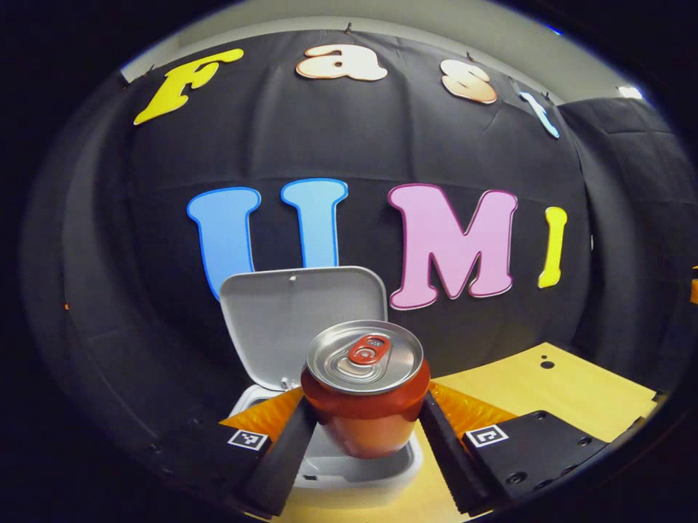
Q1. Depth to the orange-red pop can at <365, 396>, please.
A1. 8.2 cm

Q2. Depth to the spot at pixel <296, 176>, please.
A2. 42.1 cm

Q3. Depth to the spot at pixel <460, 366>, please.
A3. 59.7 cm

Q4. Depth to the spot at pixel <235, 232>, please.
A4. 41.8 cm

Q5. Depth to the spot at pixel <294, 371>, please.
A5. 28.4 cm

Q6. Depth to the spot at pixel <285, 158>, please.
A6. 41.2 cm

